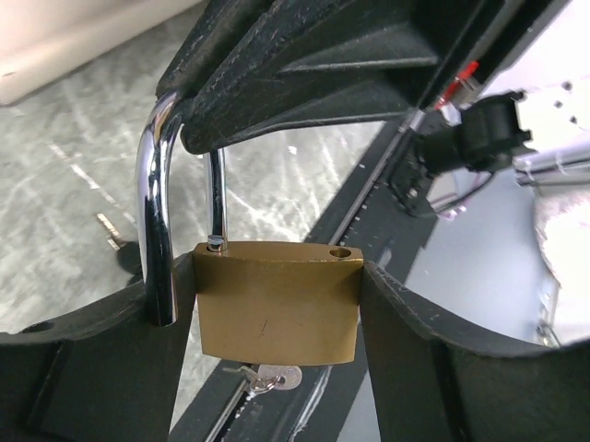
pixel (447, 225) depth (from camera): 55.5 centimeters.
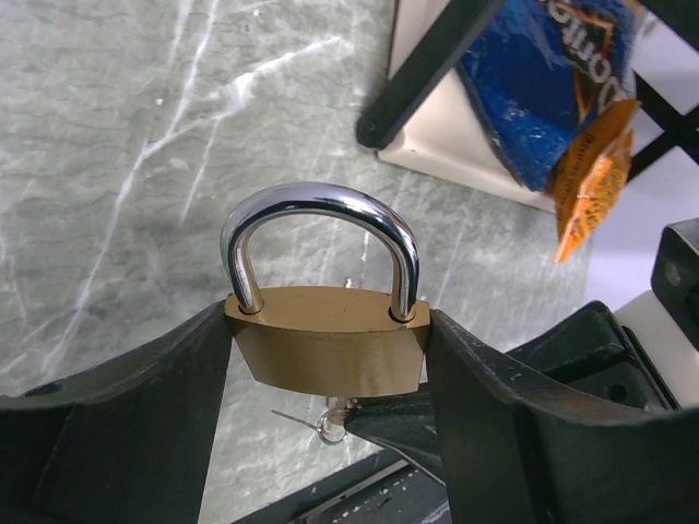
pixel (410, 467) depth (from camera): 42.0 centimeters.
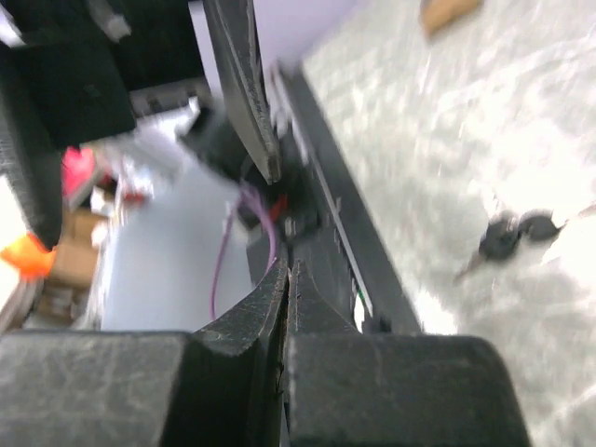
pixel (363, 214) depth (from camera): 38.4 centimeters.
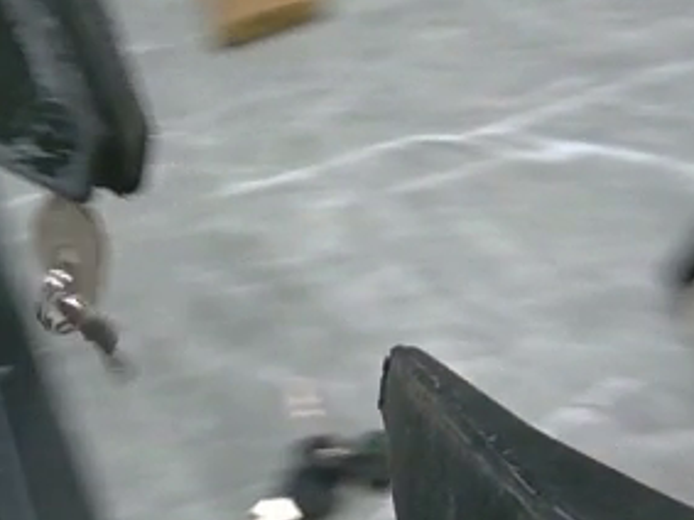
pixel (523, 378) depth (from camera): 40.1 centimeters.
